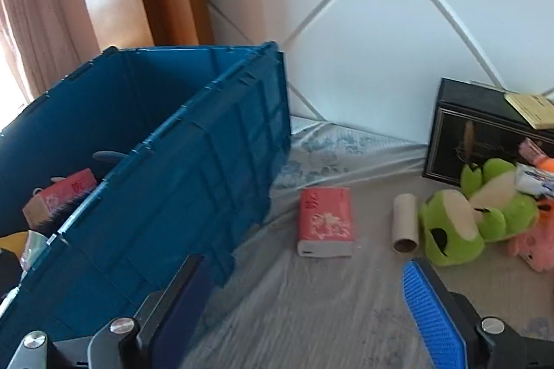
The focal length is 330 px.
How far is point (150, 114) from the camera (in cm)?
65.5
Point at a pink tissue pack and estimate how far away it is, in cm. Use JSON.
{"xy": [327, 222], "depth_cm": 52.8}
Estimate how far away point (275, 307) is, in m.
0.47
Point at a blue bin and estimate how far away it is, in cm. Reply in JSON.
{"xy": [178, 203], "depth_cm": 31.0}
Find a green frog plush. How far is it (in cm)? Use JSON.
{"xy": [465, 220], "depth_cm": 44.9}
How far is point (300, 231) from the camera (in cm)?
52.4
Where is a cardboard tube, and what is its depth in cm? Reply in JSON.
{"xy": [405, 225], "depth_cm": 52.0}
